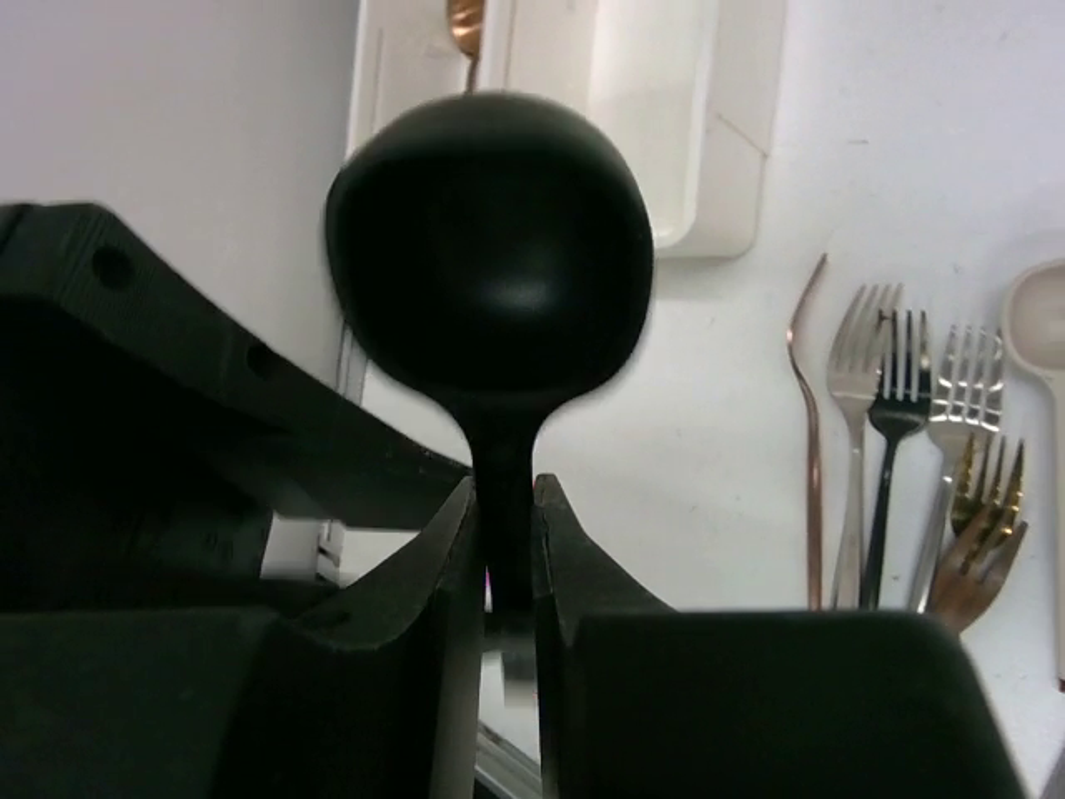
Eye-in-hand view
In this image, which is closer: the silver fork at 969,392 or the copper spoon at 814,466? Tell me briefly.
Closer: the silver fork
